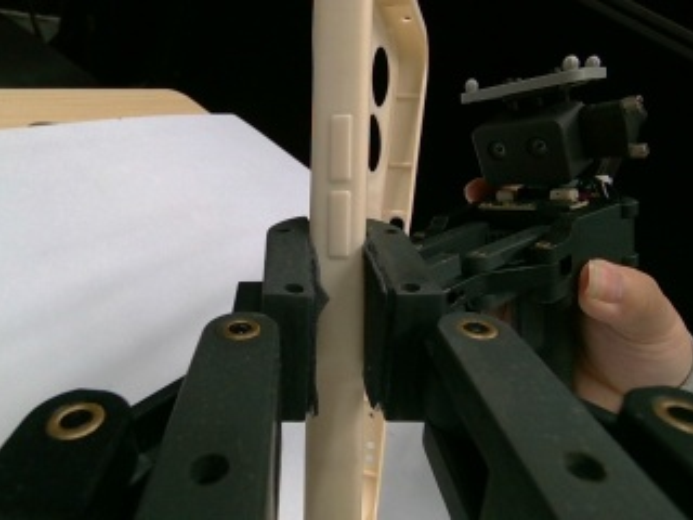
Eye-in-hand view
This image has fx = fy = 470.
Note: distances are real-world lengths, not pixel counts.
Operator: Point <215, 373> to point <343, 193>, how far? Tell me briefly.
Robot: Around 4.9cm.
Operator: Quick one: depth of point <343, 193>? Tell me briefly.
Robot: Close to 9.8cm.
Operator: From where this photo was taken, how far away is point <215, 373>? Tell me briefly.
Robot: Somewhere near 6.3cm.
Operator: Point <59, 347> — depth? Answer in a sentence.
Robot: It's roughly 24.3cm from the lens.
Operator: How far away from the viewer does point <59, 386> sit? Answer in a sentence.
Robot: I'd say 22.7cm.
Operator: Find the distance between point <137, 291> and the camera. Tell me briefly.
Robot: Looks like 30.2cm.
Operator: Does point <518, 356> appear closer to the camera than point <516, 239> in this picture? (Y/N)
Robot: Y
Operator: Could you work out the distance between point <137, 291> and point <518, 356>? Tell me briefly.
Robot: About 28.5cm apart.
